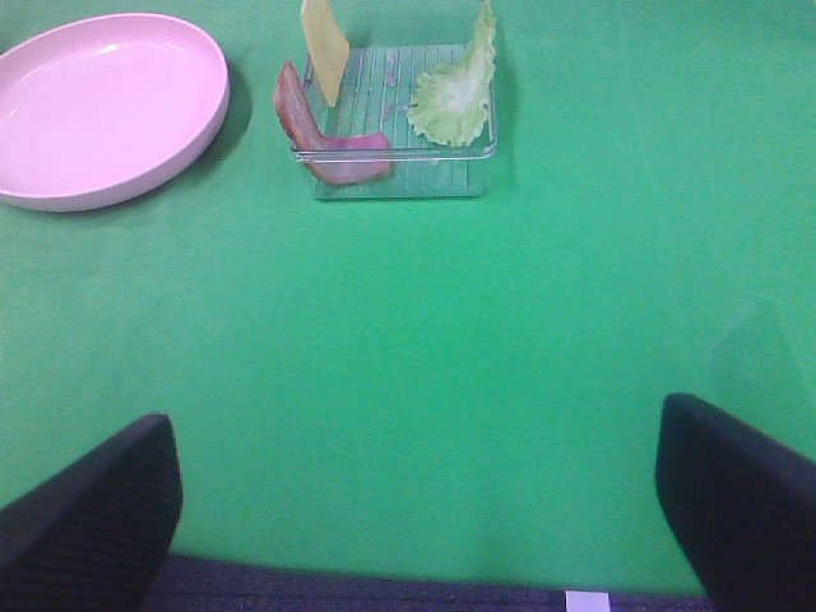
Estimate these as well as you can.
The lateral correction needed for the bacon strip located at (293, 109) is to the left.
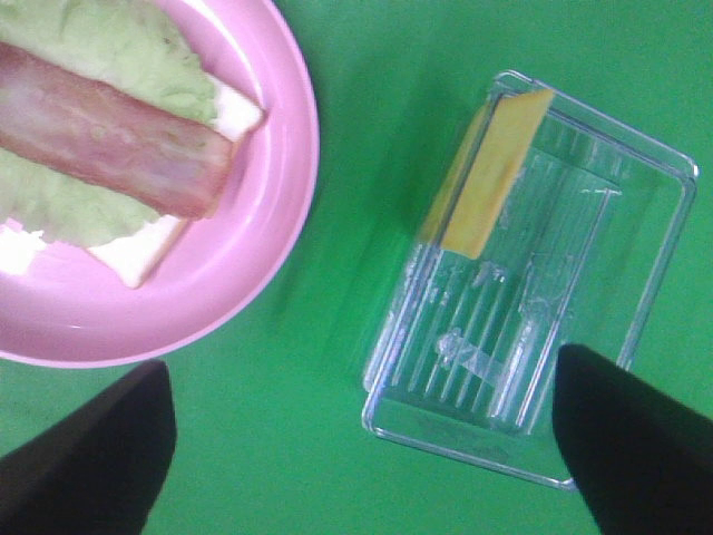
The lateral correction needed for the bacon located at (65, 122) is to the left.
